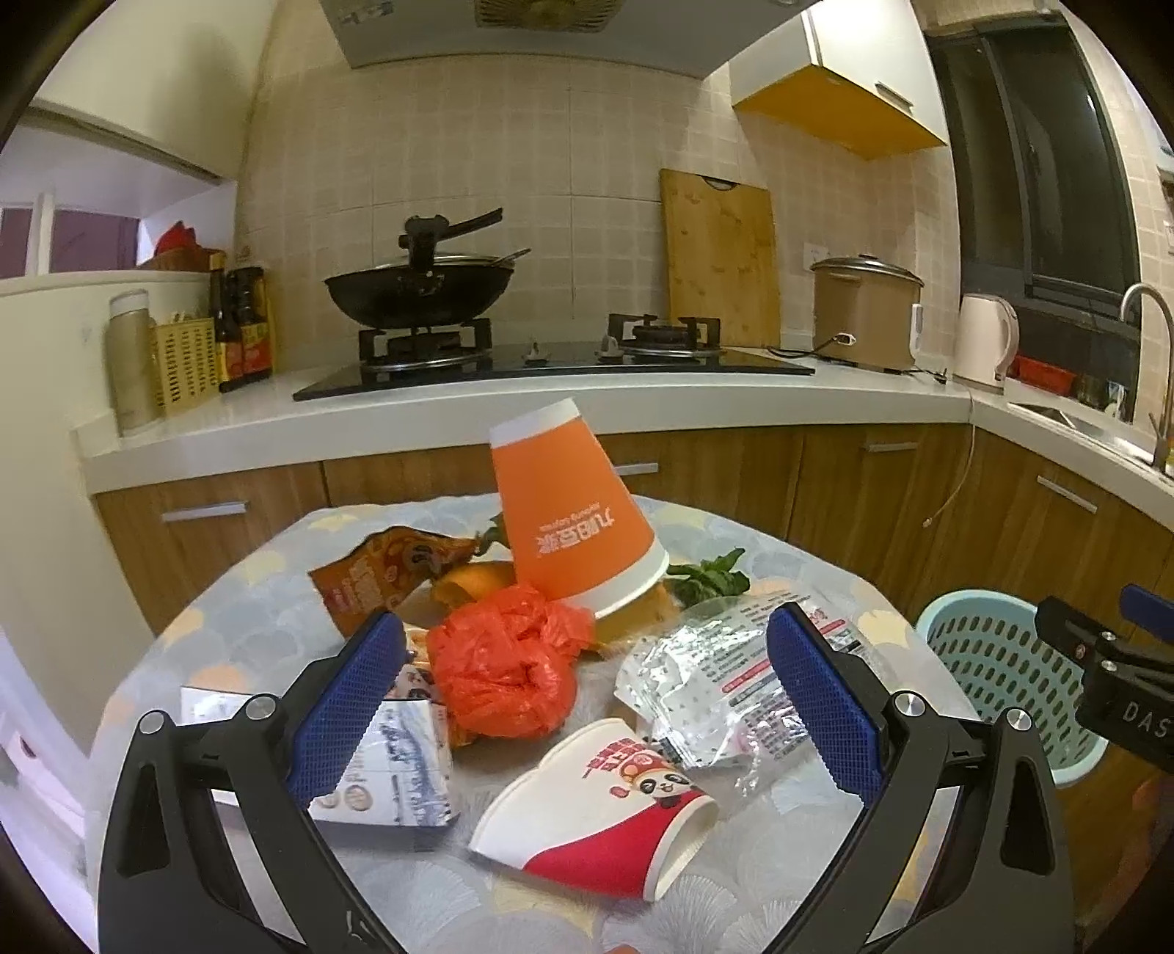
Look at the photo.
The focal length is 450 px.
### Please work out how wide the upturned orange paper cup at (573, 514) is. [centimetres]
7.3 centimeters

### Need depth of the brown snack bag at (382, 573) from the camera. [centimetres]
24.8 centimeters

### distance the silver wrapper at (727, 676) and the crumpled orange plastic bag at (507, 668)
[centimetres]
10.9 centimeters

### I'd like the distance from the camera to the red-and-white paper cup at (602, 808). [centimetres]
13.7 centimeters

### how long the upturned orange paper cup at (573, 514) is (centimetres)?
12.1 centimeters

### i need the depth for the white carton at (397, 764)
[centimetres]
13.9 centimeters

